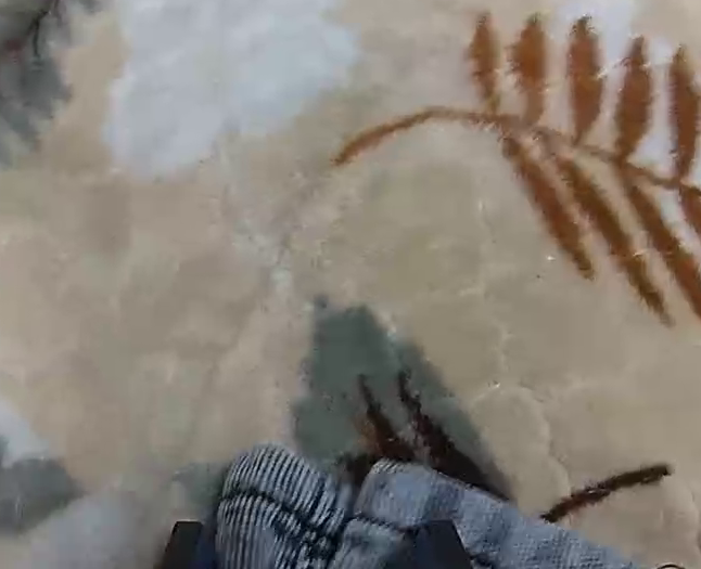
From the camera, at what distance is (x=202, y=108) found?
0.189 meters

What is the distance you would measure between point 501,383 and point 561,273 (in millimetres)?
34

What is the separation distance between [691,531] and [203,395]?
123mm

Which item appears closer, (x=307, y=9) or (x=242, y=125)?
(x=242, y=125)

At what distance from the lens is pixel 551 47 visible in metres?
0.200

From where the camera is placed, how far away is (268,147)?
0.595ft

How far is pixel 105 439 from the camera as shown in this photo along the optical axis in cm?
12.6

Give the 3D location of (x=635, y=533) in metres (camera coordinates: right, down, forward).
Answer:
(0.068, 0.056, 0.138)

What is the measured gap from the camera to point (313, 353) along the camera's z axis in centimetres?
15.8

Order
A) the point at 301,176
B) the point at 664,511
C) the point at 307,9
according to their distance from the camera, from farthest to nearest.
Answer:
the point at 307,9, the point at 301,176, the point at 664,511

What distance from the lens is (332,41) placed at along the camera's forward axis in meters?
0.199

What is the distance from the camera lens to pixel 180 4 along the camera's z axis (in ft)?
0.692

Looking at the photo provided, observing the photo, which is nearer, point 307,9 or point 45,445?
point 45,445

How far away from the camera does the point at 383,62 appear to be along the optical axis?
0.639 feet

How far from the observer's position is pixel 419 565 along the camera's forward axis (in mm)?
110

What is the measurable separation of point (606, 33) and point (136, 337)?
0.579ft

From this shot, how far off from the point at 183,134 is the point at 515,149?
94 millimetres

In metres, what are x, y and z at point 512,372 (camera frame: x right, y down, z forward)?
(0.039, 0.020, 0.155)

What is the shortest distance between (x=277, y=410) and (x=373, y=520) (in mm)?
40

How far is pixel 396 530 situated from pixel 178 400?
0.058 meters

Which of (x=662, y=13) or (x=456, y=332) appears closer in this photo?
(x=456, y=332)

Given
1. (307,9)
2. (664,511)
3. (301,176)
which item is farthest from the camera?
(307,9)

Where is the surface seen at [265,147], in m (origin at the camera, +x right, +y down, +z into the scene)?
(-0.023, -0.038, 0.182)
